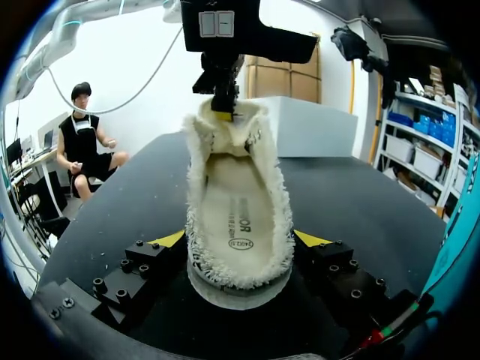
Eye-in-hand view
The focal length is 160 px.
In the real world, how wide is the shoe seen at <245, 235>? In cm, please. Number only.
7

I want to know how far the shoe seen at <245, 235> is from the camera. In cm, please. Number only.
11

